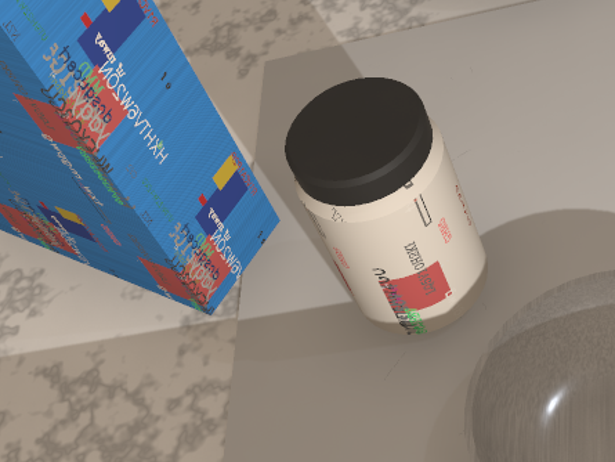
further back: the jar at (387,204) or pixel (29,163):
Pixel (29,163)
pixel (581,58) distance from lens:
58.2 centimetres
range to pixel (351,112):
45.6 centimetres
